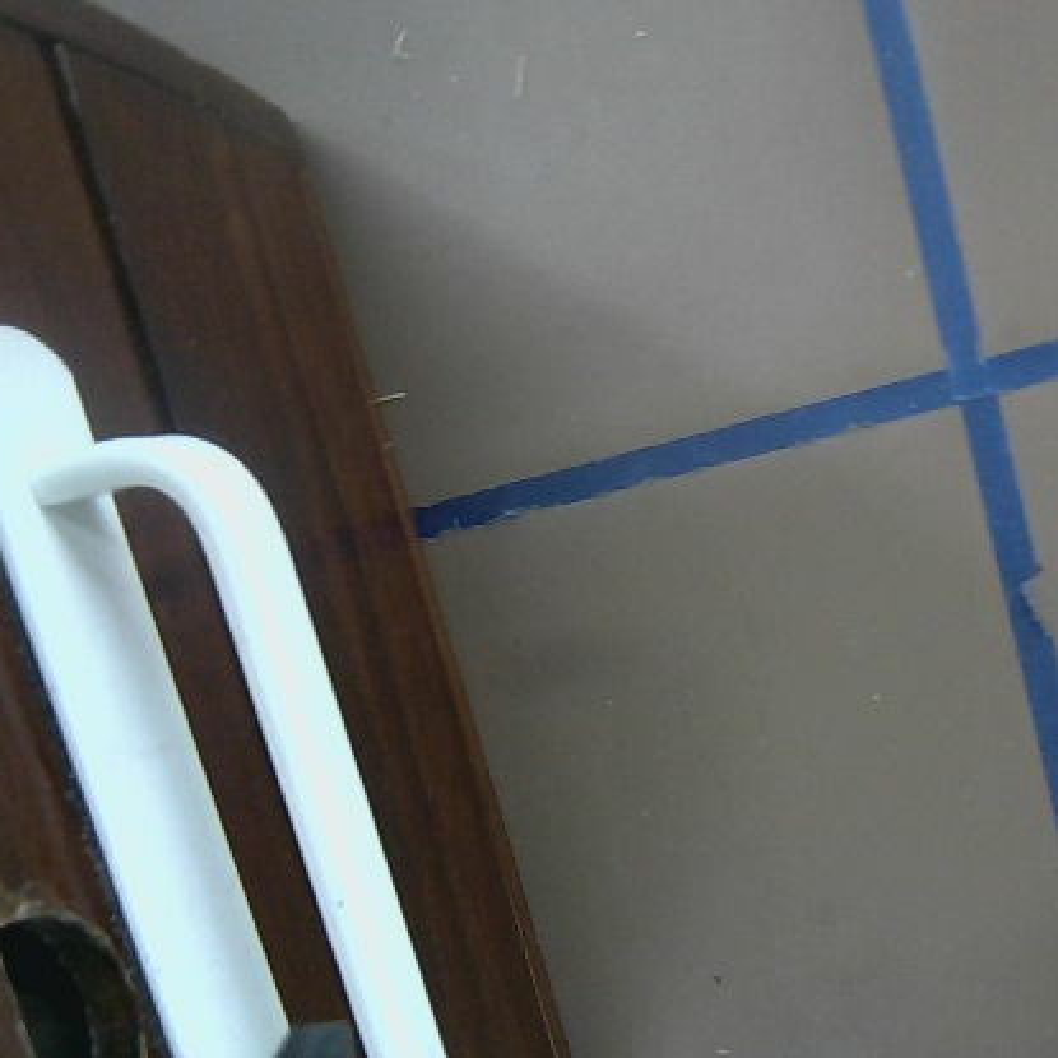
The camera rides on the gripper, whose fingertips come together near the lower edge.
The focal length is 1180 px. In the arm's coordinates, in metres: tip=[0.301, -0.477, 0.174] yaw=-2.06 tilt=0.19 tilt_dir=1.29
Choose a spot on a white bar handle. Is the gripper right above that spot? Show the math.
White bar handle: pixel (47, 483)
Spot straight below the gripper: (778, 736)
Gap right in the picture ≈ -0.100 m
Gap up in the picture ≈ 0.077 m
Picture right, in the arm's axes = (cos(yaw), sin(yaw)) = (cos(-2.06), sin(-2.06)) = (-0.470, -0.883)
Picture up, in the arm's axes = (-sin(yaw), cos(yaw)) = (0.883, -0.470)
Move = gap right * picture right + gap up * picture up = -0.100 * (-0.470, -0.883) + 0.077 * (0.883, -0.470) = (0.115, 0.052) m
New position = tip + move = (0.301, -0.477) + (0.115, 0.052) = (0.416, -0.425) m
Length of the move = sqrt(0.115^2 + 0.052^2) = 0.126 m
Lined up (within 0.02 m)? 0.126 >= 0.02, so no
